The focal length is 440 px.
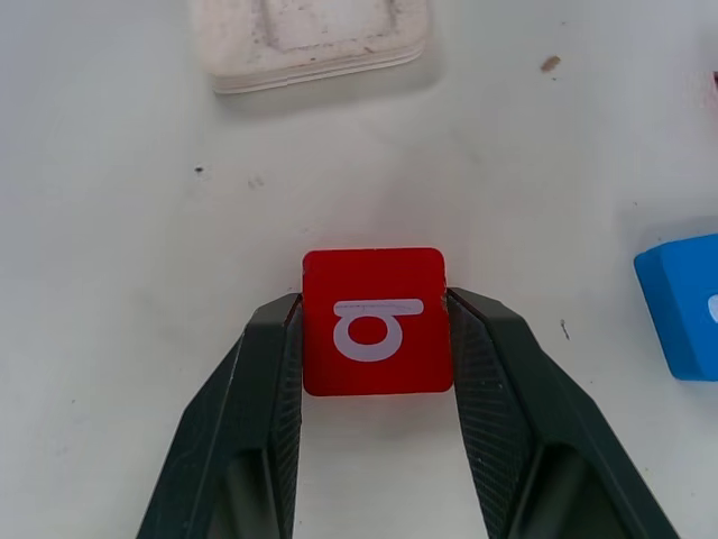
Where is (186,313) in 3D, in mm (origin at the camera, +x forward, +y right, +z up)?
(108, -41, -11)

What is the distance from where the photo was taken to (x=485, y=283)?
111mm

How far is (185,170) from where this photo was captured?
11.3cm

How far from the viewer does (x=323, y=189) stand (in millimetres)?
113

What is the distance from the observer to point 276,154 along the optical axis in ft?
0.372

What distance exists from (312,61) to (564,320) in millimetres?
90

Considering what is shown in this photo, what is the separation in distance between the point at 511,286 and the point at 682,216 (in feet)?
0.164

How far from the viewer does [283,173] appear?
0.113m

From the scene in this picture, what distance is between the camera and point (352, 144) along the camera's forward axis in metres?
0.114

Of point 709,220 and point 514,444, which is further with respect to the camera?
point 709,220

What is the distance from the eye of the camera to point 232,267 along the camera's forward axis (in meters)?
0.110

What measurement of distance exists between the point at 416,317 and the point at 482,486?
0.114 feet

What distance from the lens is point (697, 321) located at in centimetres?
9.8

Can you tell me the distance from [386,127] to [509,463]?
3.29 inches

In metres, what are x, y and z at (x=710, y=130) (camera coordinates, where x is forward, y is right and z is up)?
(0.119, 0.097, 0.038)

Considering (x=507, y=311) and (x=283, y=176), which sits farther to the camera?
(x=283, y=176)

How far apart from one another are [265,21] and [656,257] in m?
0.111

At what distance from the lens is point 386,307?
3.78 inches

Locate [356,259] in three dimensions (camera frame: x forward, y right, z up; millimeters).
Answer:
(98, 1, 2)

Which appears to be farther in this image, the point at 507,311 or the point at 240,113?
the point at 240,113

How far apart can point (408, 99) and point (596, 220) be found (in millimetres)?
58
